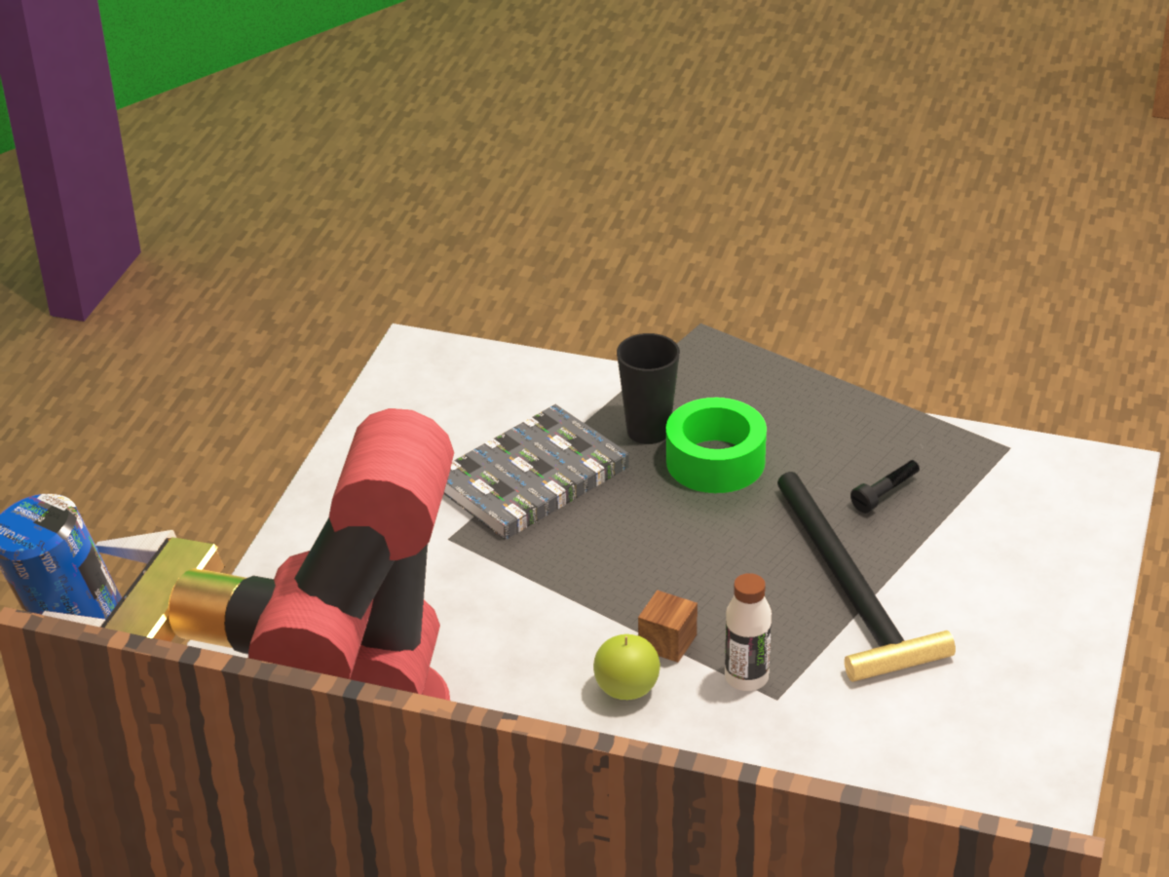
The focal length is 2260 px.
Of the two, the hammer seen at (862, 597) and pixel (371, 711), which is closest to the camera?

pixel (371, 711)

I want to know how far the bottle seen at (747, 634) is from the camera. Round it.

2.2 m

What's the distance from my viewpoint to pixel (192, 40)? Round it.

4.9 m

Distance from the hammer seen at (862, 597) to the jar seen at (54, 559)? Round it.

0.8 m

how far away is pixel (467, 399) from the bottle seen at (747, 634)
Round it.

0.6 m

